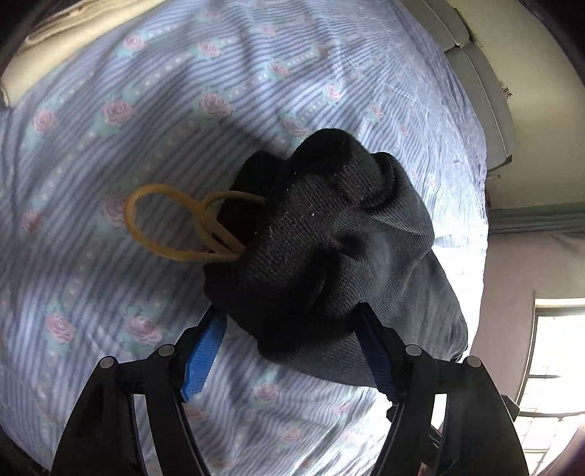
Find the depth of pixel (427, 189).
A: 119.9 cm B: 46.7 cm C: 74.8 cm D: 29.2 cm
D
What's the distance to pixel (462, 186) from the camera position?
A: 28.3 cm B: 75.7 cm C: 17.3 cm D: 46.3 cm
D
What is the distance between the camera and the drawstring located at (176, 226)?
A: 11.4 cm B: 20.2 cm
A
